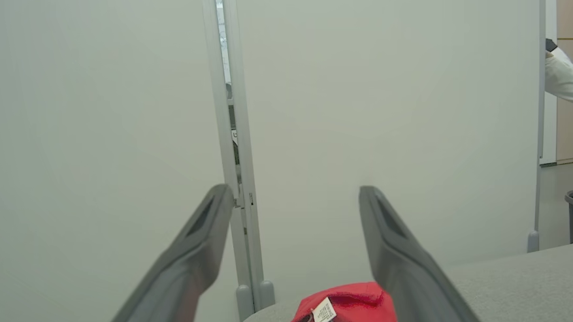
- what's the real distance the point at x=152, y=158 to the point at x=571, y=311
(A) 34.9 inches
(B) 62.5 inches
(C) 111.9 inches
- A
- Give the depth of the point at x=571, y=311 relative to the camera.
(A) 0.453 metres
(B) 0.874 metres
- A
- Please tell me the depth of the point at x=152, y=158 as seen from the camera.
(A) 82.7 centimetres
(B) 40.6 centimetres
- A
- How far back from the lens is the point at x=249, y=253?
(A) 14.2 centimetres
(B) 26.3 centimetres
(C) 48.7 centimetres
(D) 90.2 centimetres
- D
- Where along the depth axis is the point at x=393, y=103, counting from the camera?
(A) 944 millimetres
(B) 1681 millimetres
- A
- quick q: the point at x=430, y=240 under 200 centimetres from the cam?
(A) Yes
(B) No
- A
